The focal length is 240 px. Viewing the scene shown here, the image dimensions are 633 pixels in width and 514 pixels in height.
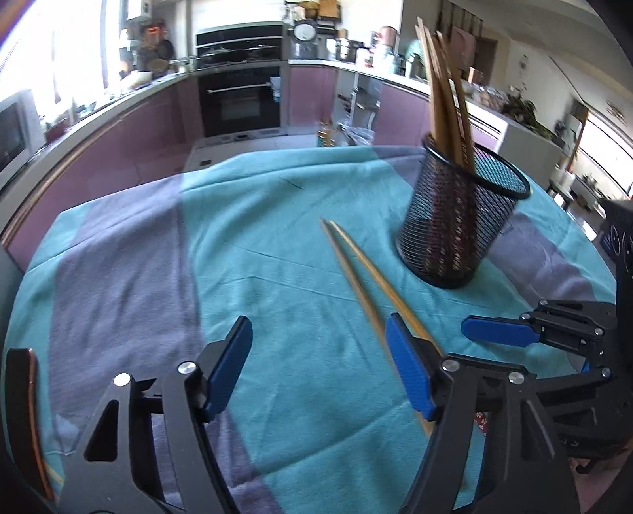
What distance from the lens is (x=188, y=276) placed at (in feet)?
0.542

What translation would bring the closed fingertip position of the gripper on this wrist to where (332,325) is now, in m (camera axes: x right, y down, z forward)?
(0.009, 0.010, 0.020)

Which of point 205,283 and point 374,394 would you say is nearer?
point 374,394

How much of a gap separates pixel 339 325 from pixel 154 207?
205 mm

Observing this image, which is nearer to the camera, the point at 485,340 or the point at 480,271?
the point at 485,340

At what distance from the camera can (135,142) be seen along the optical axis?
28.92 inches

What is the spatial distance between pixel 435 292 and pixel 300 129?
94.48 inches

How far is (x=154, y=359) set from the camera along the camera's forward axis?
4.69 inches

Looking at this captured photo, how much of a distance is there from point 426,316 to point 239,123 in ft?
7.765

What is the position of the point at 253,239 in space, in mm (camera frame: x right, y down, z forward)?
(-53, -13, 195)

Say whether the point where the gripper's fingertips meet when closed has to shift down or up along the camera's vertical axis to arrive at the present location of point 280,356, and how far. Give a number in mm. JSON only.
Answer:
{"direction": "down", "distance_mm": 24}

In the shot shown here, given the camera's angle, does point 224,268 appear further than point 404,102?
No

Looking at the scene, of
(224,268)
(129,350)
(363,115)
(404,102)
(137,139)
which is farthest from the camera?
(363,115)

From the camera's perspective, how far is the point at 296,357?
0.134m

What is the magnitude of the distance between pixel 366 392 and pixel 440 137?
17.8 centimetres

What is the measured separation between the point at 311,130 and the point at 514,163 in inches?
79.21

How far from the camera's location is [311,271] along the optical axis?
0.587 ft

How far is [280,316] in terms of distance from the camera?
15.2cm

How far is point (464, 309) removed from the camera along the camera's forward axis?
0.528ft

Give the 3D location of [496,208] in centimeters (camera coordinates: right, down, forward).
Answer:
(10.8, -2.9, 11.8)

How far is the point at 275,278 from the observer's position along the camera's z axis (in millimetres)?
172

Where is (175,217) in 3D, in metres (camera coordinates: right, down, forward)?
(-0.132, -0.035, 0.196)

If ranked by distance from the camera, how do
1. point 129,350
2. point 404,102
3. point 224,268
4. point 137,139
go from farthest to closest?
point 404,102, point 137,139, point 224,268, point 129,350

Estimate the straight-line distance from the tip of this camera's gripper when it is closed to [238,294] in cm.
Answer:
6.2

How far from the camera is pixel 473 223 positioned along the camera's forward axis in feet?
0.434

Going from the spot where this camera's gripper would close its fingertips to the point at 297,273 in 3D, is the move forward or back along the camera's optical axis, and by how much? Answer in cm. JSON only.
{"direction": "forward", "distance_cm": 4.6}

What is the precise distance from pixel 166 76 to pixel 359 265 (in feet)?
7.765
